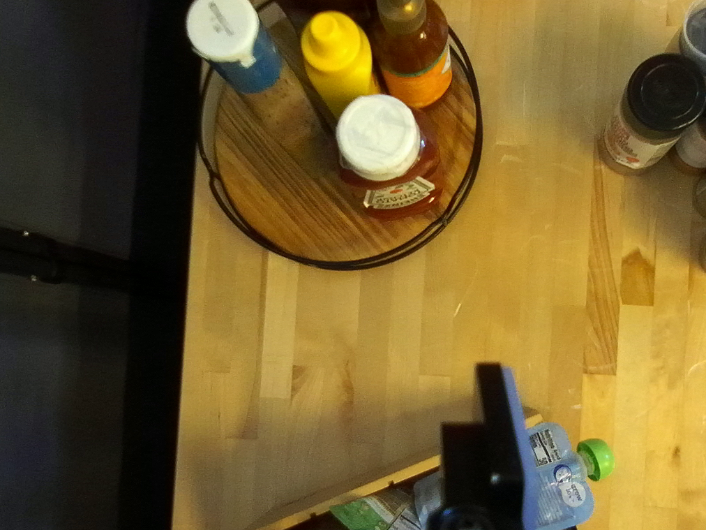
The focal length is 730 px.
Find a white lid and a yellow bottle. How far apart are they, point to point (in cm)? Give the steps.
White lid: at (377, 123), depth ≈ 47.2 cm
Yellow bottle: at (335, 47), depth ≈ 48.2 cm
Gap in the image plane ≈ 6.0 cm
Depth gap = 48.2 - 47.2 = 1.0 cm
Distance = √(gap in the image plane² + depth gap²) = √(6.0² + 1.0²) = 6.1 cm
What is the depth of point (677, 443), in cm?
62.1
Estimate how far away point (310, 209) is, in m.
0.630
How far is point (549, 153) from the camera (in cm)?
63.8
